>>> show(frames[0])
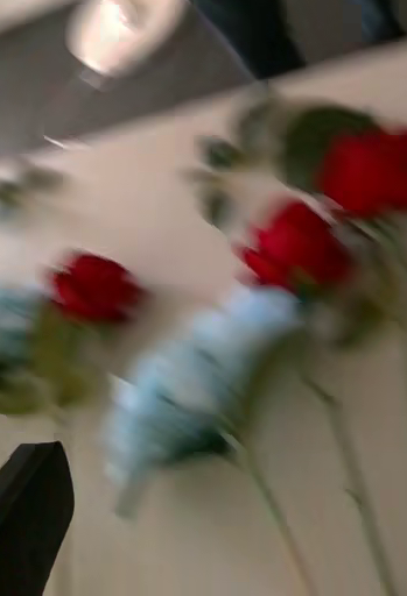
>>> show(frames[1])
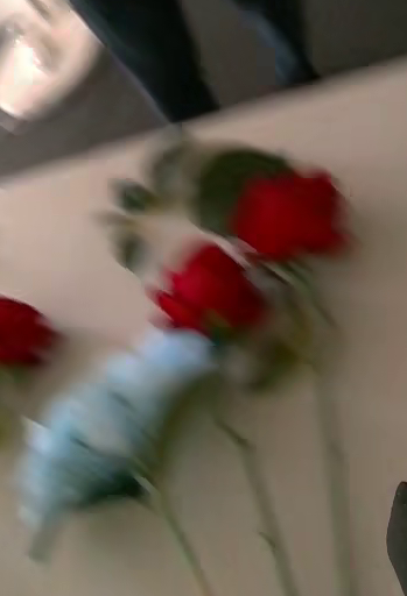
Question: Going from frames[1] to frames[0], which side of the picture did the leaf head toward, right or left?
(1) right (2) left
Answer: (1) right

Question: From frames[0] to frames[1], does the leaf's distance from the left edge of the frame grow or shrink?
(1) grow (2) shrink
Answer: (2) shrink

